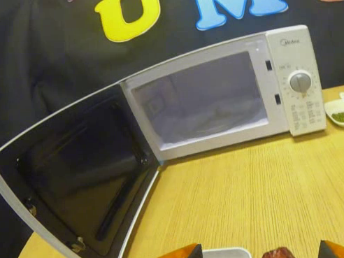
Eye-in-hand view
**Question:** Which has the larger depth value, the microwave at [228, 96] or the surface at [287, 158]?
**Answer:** The microwave at [228, 96].

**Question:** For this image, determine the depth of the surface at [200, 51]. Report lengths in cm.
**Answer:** 40.0 cm.

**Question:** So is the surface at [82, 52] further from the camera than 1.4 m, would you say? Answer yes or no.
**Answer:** No.

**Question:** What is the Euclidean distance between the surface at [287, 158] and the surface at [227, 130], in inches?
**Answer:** 6.4 in.

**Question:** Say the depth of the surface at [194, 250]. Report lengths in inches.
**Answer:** 4.8 in.

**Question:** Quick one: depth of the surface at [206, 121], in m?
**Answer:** 0.520 m.

